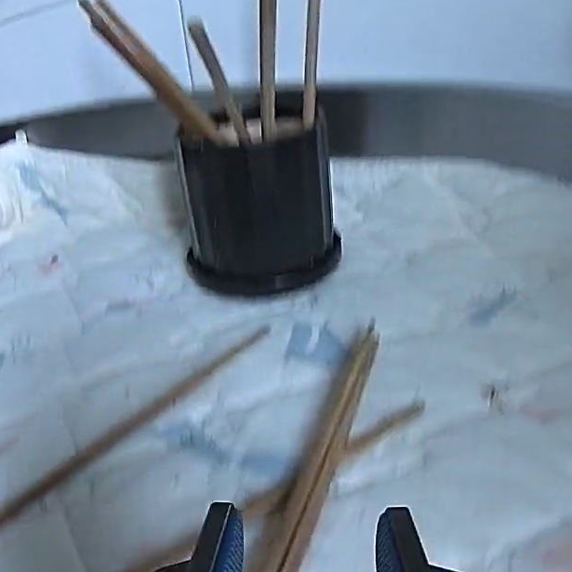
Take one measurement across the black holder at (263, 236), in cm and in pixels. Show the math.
Real span ~ 9.8 cm
Opposite edges: (187, 209), (330, 191)
Span in the image = sqrt((330 - 187)**2 + (209 - 191)**2) = 144 px
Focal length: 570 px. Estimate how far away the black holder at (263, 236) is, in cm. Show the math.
Depth = focal length * real span / span in the image = 570 * 9.8 / 144 = 38.8 cm
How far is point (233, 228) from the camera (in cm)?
36.1
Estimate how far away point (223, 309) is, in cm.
37.9
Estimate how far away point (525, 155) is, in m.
0.401
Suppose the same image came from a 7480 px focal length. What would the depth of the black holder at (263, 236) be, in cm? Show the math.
Depth = focal length * real span / span in the image = 7480 * 9.8 / 144 = 509.1 cm
